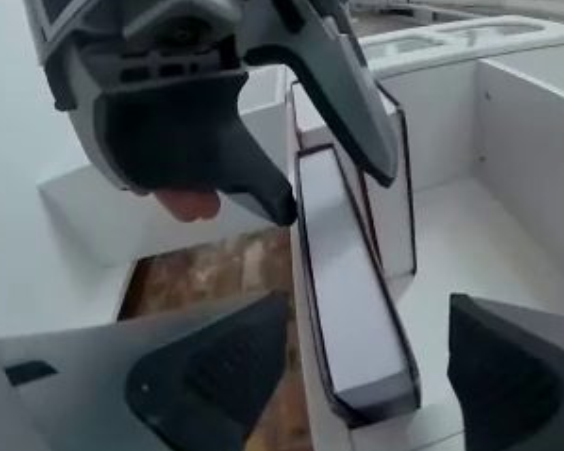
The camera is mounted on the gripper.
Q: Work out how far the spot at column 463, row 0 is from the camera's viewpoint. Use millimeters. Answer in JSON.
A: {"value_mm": 1279}
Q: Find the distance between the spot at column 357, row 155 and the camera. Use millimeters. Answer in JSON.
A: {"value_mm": 147}
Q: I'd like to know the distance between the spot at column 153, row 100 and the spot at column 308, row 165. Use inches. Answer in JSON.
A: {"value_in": 3.9}
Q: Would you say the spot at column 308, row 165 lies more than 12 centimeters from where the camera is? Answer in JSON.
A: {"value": true}
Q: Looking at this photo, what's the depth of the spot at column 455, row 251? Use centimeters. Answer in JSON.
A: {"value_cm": 38.6}
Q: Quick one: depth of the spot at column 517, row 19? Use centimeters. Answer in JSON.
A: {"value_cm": 41.5}
